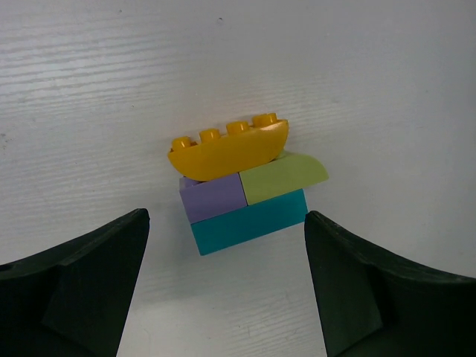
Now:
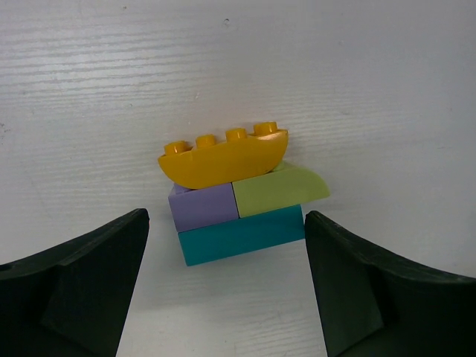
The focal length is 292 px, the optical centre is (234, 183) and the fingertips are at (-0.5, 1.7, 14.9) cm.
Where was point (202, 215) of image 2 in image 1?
[213, 205]
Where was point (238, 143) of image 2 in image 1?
[242, 134]
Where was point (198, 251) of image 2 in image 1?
[210, 241]
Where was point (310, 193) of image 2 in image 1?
[311, 177]
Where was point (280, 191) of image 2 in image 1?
[284, 177]
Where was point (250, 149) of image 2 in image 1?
[254, 140]
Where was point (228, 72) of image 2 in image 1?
[224, 69]
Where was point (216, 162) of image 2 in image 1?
[223, 154]
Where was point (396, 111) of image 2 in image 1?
[380, 97]
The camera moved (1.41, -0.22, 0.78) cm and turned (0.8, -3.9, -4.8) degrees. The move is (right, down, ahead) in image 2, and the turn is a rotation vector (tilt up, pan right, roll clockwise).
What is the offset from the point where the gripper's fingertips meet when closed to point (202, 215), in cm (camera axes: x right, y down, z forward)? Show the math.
Match in image 1: (213, 205)
Lens distortion: small
With the camera's turn undone = (213, 205) rotated by (-0.8, 3.9, 4.8) degrees = (231, 208)
Parallax in x = 231 − 202 = 29 px
Pixels from centre = 231 − 234 = -3 px
Depth = (focal length × move right − pixels from centre × move ahead) ÷ parallax = (292 × 1.41 − (-3) × 0.78) ÷ 29 = (411.72 − (-2.34)) ÷ 29 = 414.06 ÷ 29 = 14.3 cm
Right of the camera = (x − centre x) × depth ÷ focal length = (202 − 234) × 14.3 ÷ 292 = -1.6 cm
Down from the camera = (y − centre y) × depth ÷ focal length = (215 − 183) × 14.3 ÷ 292 = 1.6 cm
From the fingertips = (right, down, depth) − fingertips = (-1.6, 1.6, 14.3) − (-0.5, 1.7, 14.9) = (-1.1, -0.1, -0.6) cm
Would the fingertips close on that exact spot? yes
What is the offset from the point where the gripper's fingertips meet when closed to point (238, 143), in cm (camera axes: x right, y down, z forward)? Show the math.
Match in image 1: (242, 134)
Lens distortion: small
With the camera's turn undone = (242, 134) rotated by (-0.8, 3.9, 4.8) degrees = (266, 140)
Parallax in x = 266 − 238 = 28 px
Pixels from centre = 266 − 234 = 32 px
Depth = (focal length × move right − pixels from centre × move ahead) ÷ parallax = (292 × 1.41 − 32 × 0.78) ÷ 28 = (411.72 − 24.96) ÷ 28 = 386.76 ÷ 28 = 13.8 cm
Right of the camera = (x − centre x) × depth ÷ focal length = (238 − 234) × 13.8 ÷ 292 = 0.2 cm
Down from the camera = (y − centre y) × depth ÷ focal length = (143 − 183) × 13.8 ÷ 292 = -1.9 cm
From the fingertips = (right, down, depth) − fingertips = (0.2, -1.9, 13.8) − (-0.5, 1.7, 14.9) = (0.7, -3.6, -1.1) cm
Would the fingertips close on that exact spot? no
